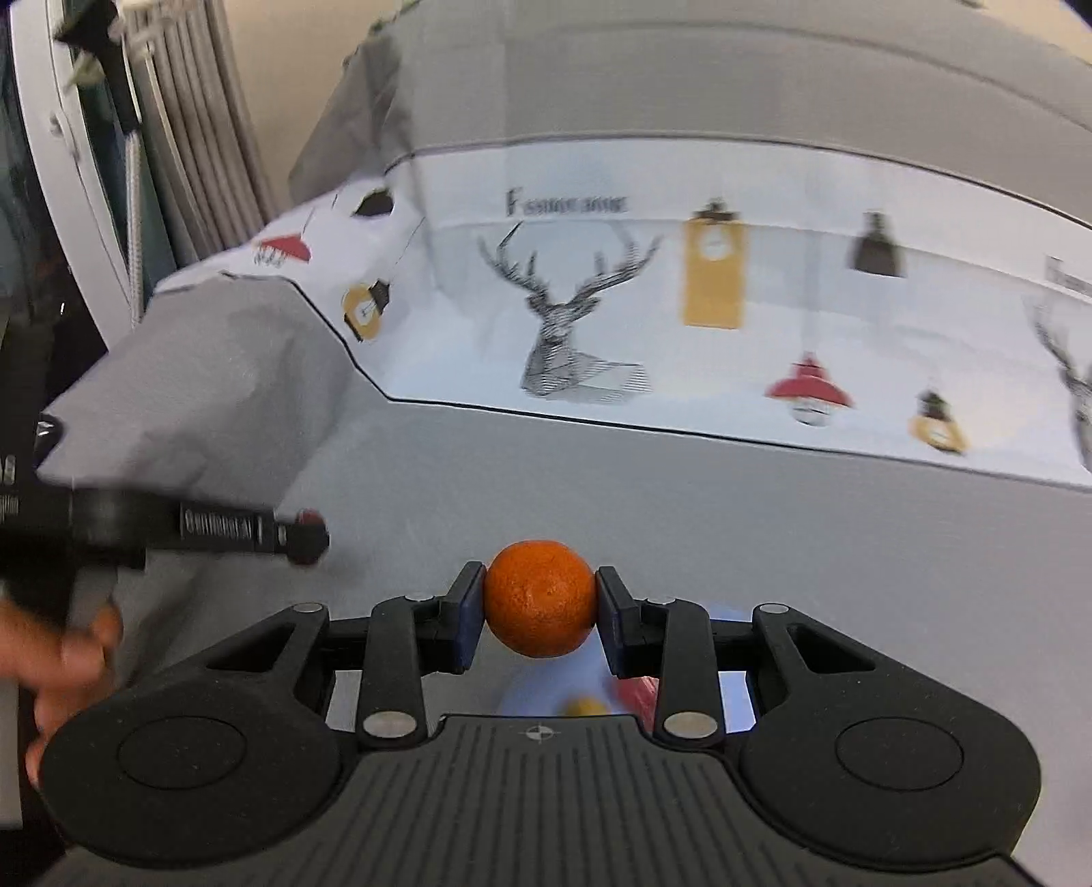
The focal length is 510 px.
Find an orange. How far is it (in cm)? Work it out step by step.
Pixel: (540, 598)
Edges: (539, 540), (539, 658)
Size in the image = 658 - 540 = 118 px
Real size ~ 3.1 cm
Distance from the camera = focal length * real size / size in the image = 510 * 3.1 / 118 = 13.4 cm
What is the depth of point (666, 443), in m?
0.414
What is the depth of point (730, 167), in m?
0.414
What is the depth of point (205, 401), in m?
0.330
